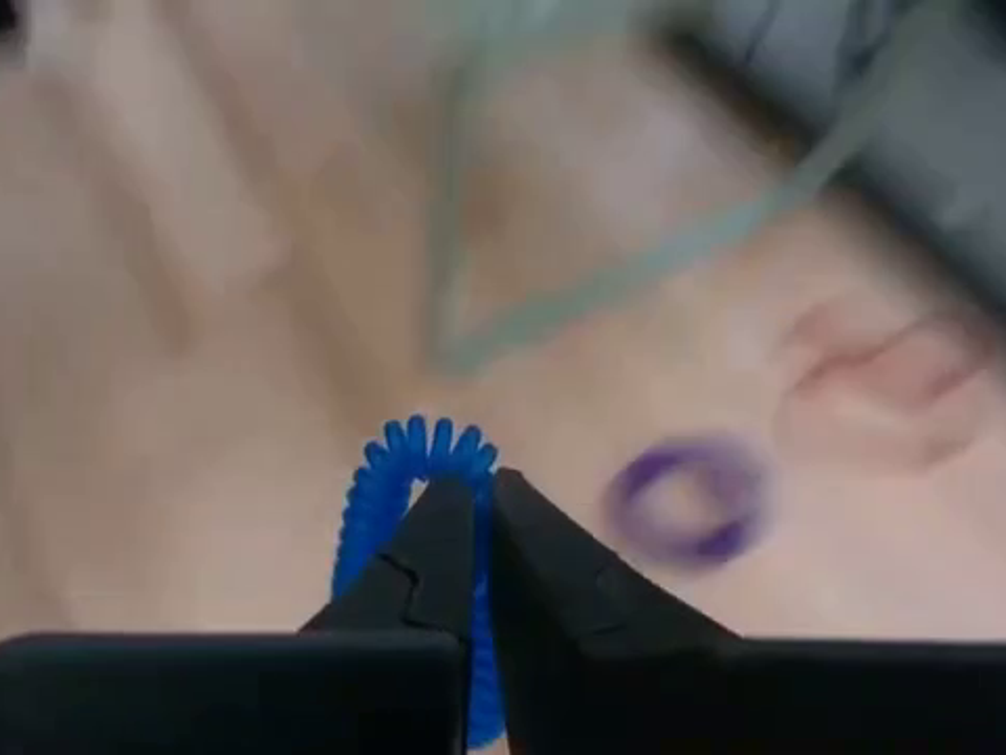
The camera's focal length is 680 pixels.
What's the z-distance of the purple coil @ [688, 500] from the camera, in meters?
The purple coil @ [688, 500] sits about 0.252 meters away.
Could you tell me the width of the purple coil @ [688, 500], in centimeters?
About 6.3 centimeters, judging by the image.
